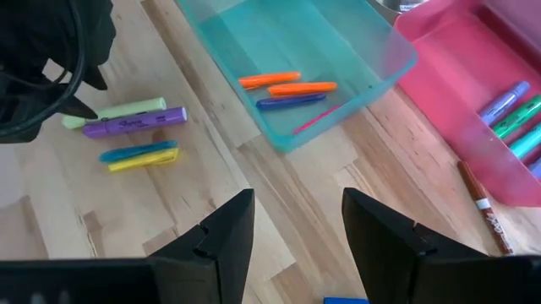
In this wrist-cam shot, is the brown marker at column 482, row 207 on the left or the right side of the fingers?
right
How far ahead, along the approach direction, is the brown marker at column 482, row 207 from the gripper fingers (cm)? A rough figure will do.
16
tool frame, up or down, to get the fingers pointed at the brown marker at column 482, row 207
down
